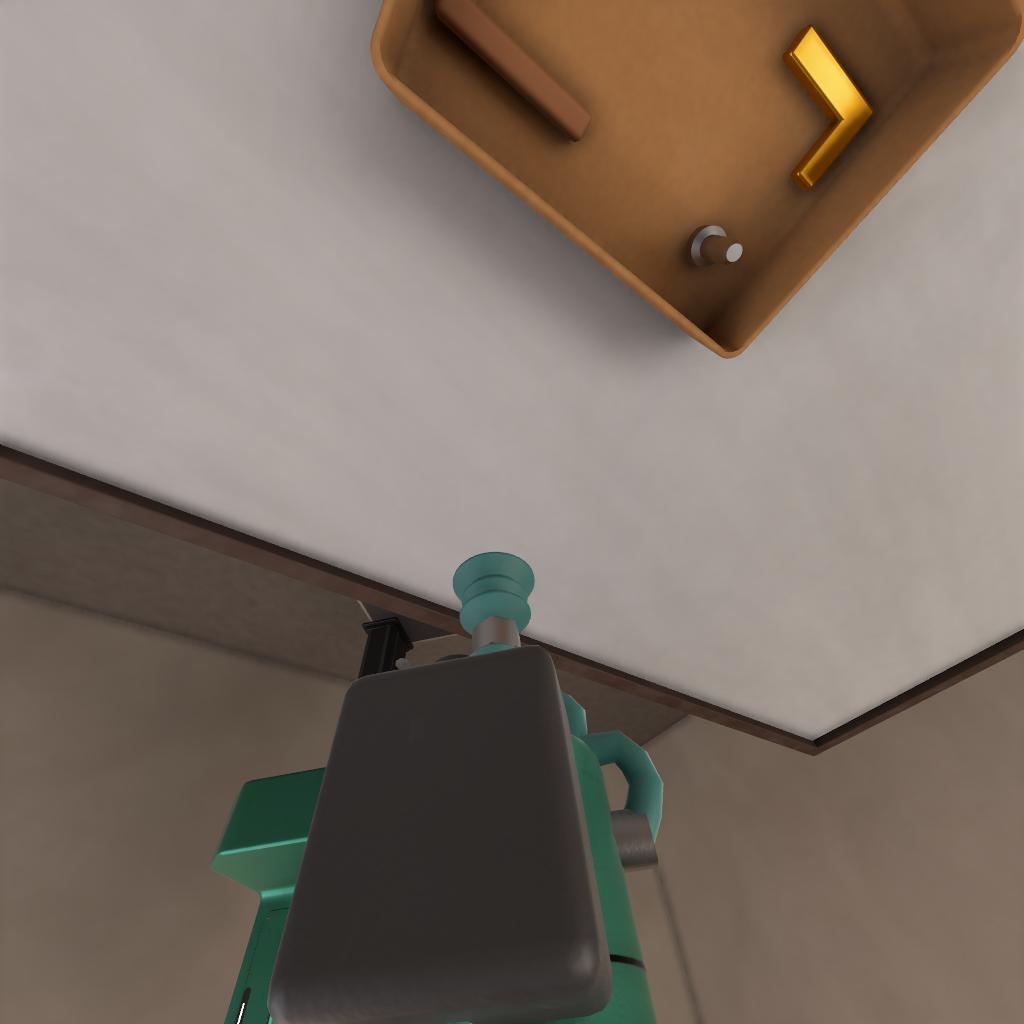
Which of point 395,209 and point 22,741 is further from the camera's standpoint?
point 22,741

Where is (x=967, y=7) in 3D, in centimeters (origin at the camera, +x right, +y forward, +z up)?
(19.1, 18.4, 21.1)

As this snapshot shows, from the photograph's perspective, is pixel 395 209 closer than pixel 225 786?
Yes

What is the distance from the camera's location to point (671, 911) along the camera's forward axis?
5.984 ft

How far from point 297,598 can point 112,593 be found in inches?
22.26

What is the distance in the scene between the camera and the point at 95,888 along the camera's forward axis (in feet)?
3.444

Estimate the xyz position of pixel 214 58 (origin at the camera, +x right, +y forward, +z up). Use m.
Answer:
(-0.135, 0.200, 0.206)

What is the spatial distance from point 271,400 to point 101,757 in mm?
1541

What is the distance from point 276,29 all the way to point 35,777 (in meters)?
1.703

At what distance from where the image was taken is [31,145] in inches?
8.36

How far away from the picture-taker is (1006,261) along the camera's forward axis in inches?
10.83

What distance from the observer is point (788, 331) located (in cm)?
29.1

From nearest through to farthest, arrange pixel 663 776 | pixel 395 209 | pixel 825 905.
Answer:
pixel 395 209 < pixel 825 905 < pixel 663 776

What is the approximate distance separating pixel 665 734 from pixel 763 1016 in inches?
36.60

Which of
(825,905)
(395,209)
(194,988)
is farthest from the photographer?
(825,905)

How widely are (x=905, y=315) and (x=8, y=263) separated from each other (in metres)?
0.538

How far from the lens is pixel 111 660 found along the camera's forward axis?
138.6 centimetres

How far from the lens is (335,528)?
1.181 feet

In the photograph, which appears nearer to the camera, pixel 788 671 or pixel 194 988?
pixel 788 671

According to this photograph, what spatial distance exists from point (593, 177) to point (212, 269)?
0.217 meters

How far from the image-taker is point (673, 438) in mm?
333

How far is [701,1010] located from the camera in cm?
159.7

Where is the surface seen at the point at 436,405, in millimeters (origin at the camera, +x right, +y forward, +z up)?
(-52, 304, 74)
